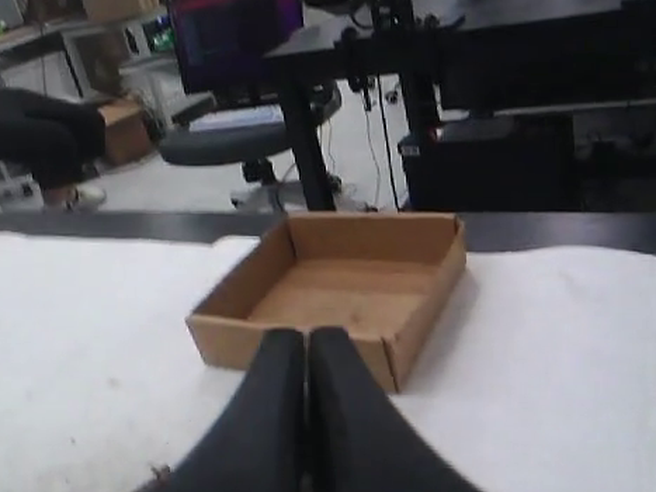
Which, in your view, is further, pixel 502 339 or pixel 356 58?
pixel 356 58

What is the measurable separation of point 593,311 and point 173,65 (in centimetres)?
213.0

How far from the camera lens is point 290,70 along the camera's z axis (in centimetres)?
148.8

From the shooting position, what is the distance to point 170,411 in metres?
0.465

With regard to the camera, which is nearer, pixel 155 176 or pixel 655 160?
pixel 655 160

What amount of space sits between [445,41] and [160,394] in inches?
39.16

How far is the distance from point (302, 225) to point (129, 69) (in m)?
1.880

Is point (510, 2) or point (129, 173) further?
point (129, 173)

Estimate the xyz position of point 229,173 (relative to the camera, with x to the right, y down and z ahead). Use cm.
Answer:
(-43.3, -31.8, 300.9)

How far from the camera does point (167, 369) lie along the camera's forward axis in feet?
1.666

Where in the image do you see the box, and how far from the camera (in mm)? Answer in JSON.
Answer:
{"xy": [363, 291], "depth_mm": 540}

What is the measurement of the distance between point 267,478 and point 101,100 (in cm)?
382.5

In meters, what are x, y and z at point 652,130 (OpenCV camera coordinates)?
(0.989, -0.356, 2.139)

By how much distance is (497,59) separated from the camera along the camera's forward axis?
1.255 metres

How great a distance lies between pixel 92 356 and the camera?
545mm

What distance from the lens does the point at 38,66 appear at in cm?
353.6

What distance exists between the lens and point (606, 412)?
0.384m

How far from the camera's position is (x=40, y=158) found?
93.39 inches
